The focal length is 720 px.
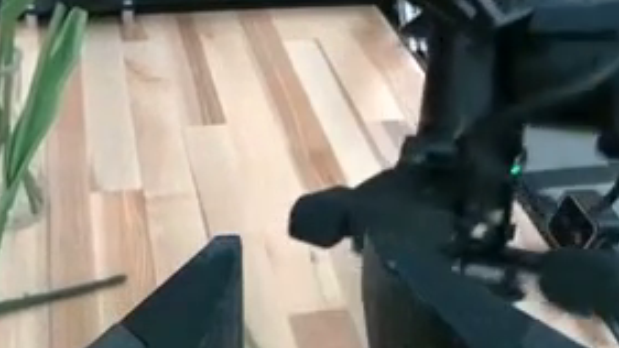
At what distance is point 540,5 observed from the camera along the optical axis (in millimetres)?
360

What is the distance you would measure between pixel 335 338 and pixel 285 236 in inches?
3.99

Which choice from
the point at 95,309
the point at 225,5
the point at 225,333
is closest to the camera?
the point at 225,333

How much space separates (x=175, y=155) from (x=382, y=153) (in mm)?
194

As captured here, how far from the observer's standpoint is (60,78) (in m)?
0.369

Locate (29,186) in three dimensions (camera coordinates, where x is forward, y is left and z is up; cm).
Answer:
(57.3, 23.2, -1.0)

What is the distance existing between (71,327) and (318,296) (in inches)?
7.06

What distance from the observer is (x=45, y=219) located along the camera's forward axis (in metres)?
0.559

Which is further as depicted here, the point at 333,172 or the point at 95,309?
the point at 333,172

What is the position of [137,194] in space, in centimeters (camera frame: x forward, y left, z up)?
(59.3, 14.5, -1.7)

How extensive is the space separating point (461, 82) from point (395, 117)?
34.9cm

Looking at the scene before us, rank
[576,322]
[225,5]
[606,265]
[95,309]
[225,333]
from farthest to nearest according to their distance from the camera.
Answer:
[225,5] > [576,322] > [95,309] > [606,265] > [225,333]

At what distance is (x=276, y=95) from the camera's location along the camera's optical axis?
728 millimetres

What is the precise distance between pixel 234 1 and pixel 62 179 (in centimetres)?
35.2

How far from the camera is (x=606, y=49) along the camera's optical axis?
13.00 inches

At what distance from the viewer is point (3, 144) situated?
0.517 metres

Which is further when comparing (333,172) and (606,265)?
(333,172)

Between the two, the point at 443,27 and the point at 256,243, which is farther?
the point at 256,243

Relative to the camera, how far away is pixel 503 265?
38.7cm

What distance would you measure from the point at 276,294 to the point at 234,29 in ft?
1.274

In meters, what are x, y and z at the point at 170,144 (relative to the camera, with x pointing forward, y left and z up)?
(0.648, 0.129, 0.028)

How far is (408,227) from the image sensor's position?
1.239 ft

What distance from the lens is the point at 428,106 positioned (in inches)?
15.38
